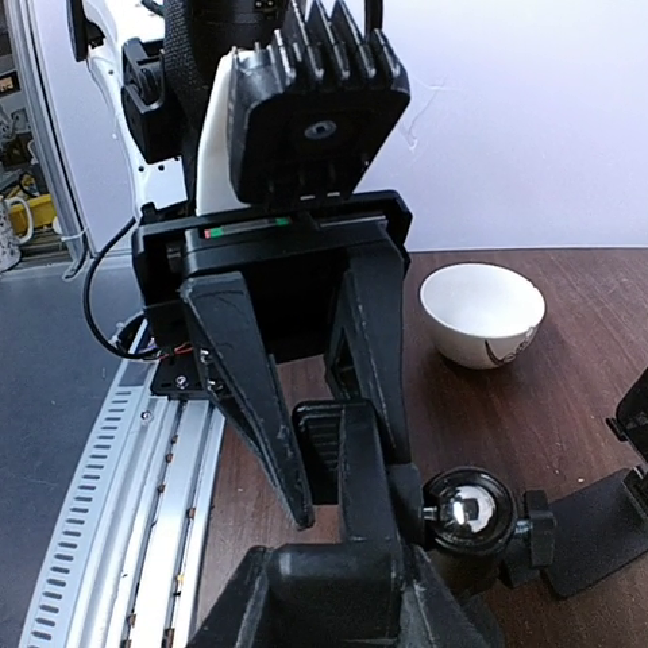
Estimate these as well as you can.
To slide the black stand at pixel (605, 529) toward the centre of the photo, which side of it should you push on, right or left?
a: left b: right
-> b
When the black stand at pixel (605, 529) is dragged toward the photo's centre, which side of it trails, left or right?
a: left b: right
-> b
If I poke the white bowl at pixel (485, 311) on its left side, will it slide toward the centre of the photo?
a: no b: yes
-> a
